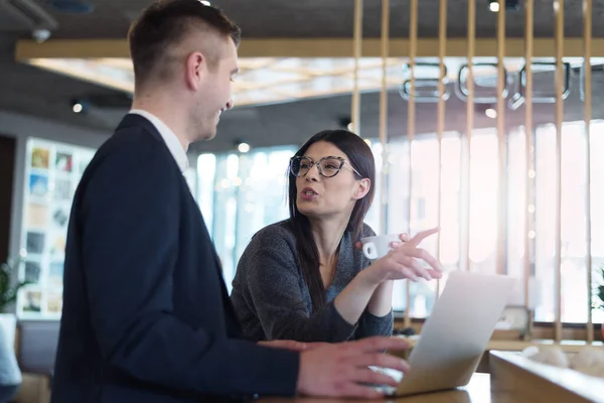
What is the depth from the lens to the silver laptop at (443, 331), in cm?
136.5
